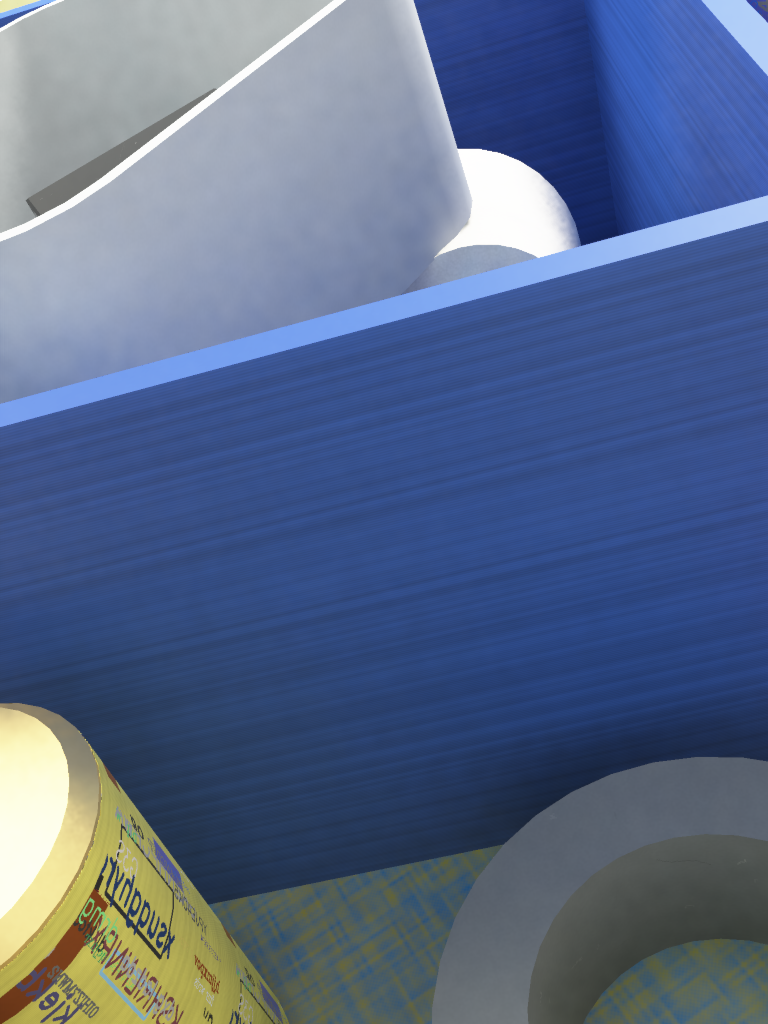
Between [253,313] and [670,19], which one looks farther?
[670,19]

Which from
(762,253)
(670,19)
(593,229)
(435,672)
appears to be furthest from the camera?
(593,229)

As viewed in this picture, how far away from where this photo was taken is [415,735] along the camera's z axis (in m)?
0.276

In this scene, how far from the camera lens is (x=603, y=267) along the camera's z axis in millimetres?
194

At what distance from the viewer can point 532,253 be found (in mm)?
322

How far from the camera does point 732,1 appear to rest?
0.856 feet

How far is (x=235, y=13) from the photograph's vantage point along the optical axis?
14.06 inches

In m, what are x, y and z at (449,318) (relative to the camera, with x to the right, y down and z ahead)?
(0.012, -0.034, 0.199)

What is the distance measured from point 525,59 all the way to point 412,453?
0.988 ft

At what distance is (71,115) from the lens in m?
0.408

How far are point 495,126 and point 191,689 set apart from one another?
31.2 cm

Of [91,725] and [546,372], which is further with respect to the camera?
[91,725]

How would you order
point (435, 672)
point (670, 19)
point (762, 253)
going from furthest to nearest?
point (670, 19), point (435, 672), point (762, 253)

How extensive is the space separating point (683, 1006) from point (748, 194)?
19.3 cm

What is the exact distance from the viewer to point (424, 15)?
17.54 inches

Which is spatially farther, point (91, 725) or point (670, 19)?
point (670, 19)

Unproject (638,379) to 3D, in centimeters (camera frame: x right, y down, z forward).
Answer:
(4.8, -2.5, 21.0)

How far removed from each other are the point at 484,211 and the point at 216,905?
22.0 cm

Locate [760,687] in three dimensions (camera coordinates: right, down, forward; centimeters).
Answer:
(9.1, 4.2, 27.2)

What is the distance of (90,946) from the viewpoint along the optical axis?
199mm

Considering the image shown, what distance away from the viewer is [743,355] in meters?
0.208

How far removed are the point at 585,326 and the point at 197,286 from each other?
0.318ft

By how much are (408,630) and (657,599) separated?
0.183ft
